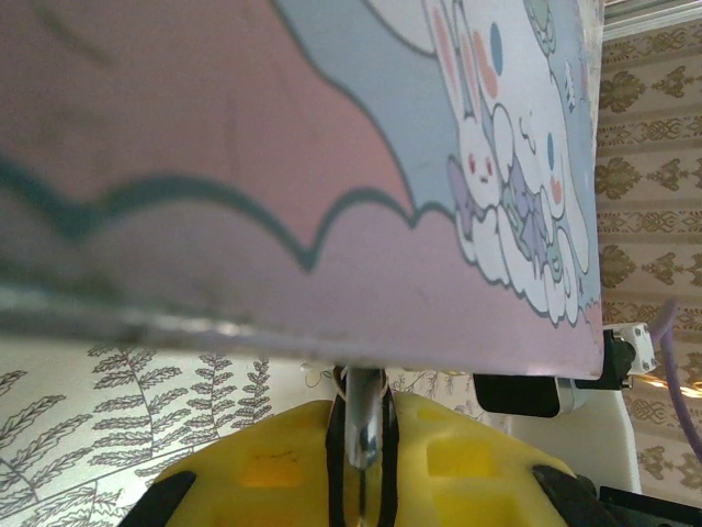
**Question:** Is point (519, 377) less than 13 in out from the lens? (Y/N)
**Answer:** Y

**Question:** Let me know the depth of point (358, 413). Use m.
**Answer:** Estimated at 0.078 m.

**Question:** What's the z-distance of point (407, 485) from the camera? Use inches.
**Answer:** Somewhere near 2.4 in.

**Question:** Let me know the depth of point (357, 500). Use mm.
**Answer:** 75 mm.

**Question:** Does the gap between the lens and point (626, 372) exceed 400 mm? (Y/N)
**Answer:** N

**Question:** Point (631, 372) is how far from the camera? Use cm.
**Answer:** That's 16.7 cm.

